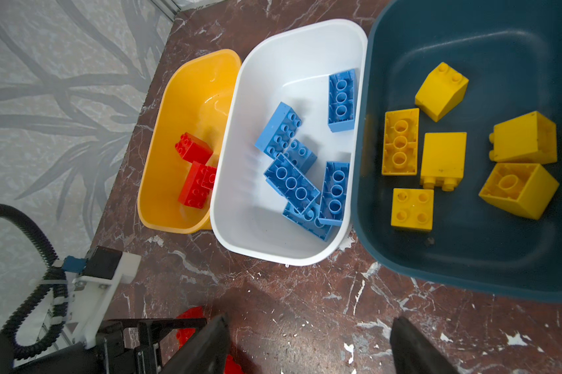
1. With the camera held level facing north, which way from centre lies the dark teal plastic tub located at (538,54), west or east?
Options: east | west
east
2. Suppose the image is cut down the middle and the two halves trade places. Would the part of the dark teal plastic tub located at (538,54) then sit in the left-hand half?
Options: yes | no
yes
